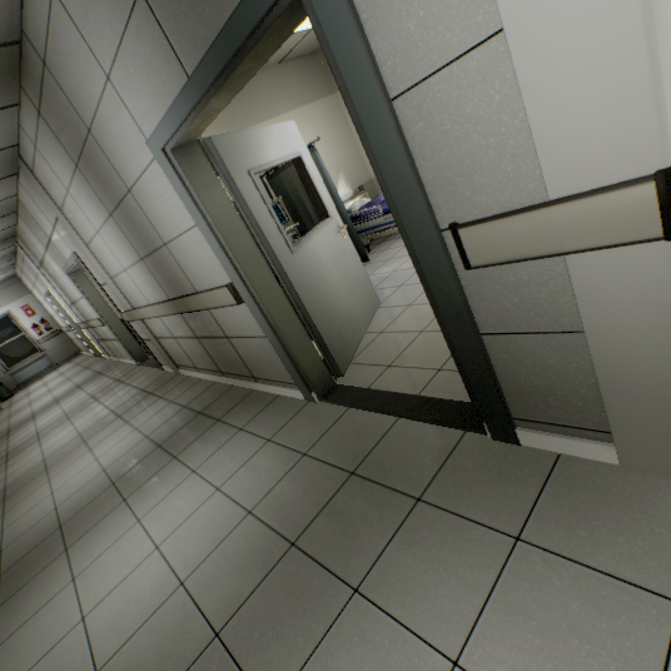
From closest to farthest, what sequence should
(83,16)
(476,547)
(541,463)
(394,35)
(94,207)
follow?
(394,35) < (476,547) < (541,463) < (83,16) < (94,207)

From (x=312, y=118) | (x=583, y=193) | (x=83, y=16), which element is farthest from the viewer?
(x=312, y=118)

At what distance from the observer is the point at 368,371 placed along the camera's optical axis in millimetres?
3336

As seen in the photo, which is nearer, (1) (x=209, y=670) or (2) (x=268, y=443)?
(1) (x=209, y=670)

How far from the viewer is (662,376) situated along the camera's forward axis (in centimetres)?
129

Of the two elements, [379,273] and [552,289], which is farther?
[379,273]

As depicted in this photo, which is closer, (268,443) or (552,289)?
(552,289)

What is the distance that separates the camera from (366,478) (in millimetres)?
2249

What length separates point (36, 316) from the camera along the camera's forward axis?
47.1 feet

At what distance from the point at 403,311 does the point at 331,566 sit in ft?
8.87

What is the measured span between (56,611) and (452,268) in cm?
315

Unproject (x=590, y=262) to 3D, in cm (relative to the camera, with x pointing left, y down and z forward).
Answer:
(-80, -23, 124)

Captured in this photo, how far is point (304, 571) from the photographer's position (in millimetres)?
1902

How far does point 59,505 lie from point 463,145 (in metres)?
4.69

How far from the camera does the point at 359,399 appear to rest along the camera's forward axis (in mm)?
2953

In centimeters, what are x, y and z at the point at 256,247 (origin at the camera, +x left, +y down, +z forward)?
(57, -63, 291)

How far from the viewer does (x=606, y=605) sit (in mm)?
1243

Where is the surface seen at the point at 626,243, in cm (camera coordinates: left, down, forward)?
(-83, -26, 113)

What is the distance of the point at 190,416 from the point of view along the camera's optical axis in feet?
14.3

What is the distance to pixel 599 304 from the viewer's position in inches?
51.1

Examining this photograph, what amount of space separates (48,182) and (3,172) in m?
0.87

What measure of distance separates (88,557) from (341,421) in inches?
81.9

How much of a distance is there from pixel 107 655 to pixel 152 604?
10.7 inches
